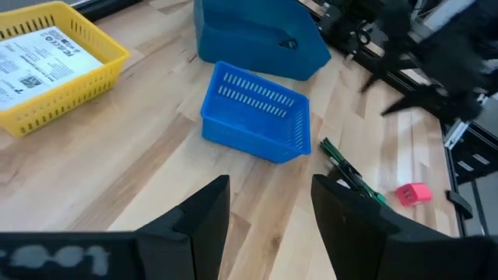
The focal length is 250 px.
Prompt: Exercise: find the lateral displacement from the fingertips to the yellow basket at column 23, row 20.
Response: 0.269 metres left to line up with the yellow basket at column 23, row 20.

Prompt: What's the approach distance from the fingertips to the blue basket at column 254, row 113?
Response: I'd say 0.310 metres.

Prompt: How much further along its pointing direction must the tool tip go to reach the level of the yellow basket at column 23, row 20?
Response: Still 0.218 metres.

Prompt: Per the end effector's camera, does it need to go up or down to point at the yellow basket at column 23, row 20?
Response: In the picture, up.

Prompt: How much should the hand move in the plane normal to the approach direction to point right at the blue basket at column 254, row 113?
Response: The alignment correction needed for the blue basket at column 254, row 113 in the gripper frame is 0.004 metres left and 0.041 metres down.

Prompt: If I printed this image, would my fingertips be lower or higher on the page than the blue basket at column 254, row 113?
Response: The fingertips are lower in the image.

